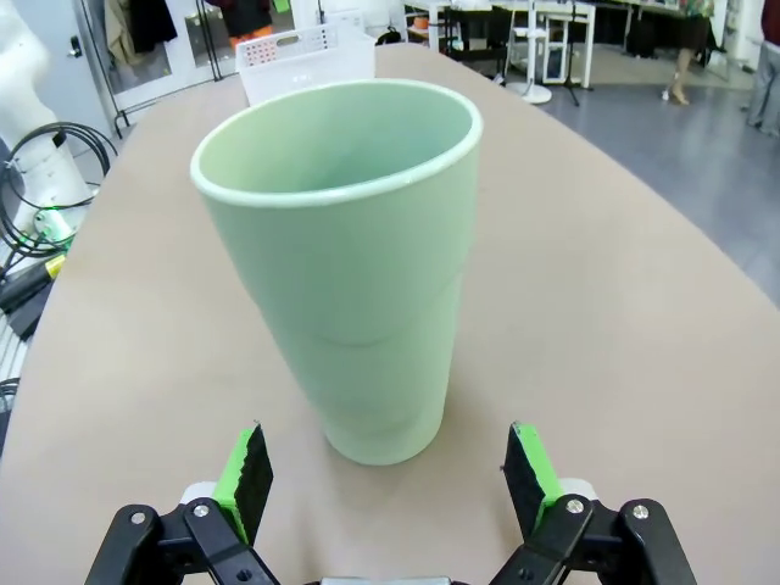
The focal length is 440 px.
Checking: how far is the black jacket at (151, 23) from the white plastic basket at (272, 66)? 3.452 m.
